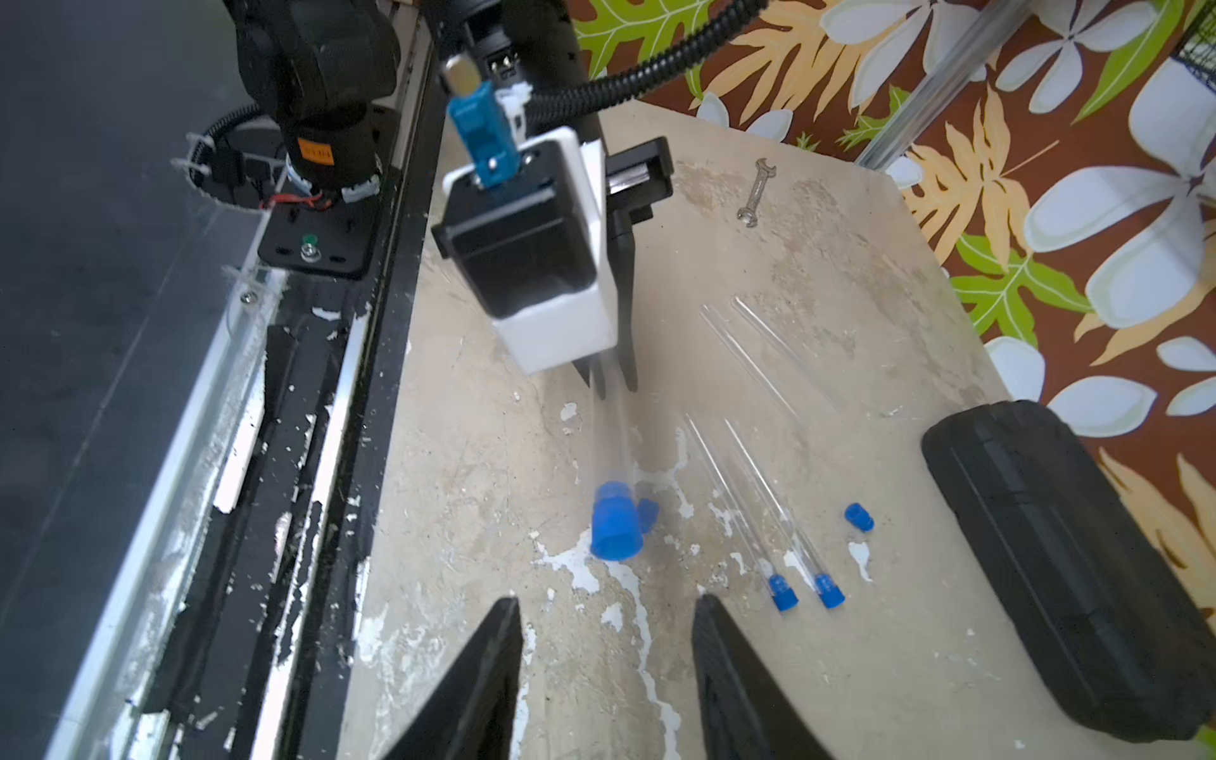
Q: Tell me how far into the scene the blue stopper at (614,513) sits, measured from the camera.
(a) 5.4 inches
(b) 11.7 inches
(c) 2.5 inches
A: a
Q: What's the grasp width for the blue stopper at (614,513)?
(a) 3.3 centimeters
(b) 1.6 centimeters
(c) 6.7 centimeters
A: b
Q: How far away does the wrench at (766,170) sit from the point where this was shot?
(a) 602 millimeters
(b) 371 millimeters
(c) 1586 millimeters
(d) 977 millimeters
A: a
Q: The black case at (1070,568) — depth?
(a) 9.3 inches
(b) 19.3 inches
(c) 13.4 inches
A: c
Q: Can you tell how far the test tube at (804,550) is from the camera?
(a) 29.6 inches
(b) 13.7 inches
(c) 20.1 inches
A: b
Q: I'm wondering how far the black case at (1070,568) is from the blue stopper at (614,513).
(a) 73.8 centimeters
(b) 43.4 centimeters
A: b
